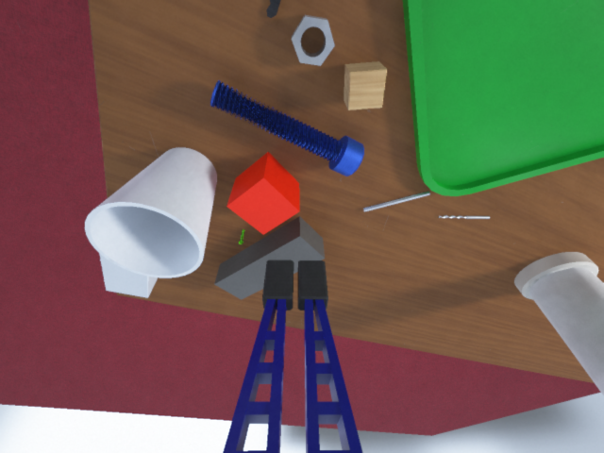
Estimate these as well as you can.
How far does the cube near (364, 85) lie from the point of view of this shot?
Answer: 18.3 cm
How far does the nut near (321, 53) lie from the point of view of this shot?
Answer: 17.9 cm
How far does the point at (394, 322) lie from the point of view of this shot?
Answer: 47.2 cm
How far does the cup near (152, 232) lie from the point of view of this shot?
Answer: 22.8 cm
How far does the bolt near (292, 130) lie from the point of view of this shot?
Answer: 20.7 cm
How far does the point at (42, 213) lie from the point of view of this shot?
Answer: 109.1 cm
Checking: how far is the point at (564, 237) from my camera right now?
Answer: 32.7 cm
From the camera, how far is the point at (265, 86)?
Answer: 20.5 cm
